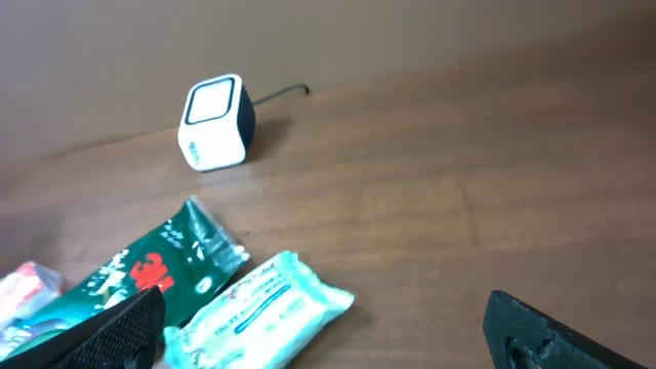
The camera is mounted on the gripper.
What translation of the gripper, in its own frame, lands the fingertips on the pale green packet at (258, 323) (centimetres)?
Move the gripper 4.5 centimetres left, 10.6 centimetres down and 9.1 centimetres forward.

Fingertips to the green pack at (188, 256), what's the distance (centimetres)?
About 26.2 centimetres straight-line.

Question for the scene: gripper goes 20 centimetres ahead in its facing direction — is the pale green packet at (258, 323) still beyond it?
no

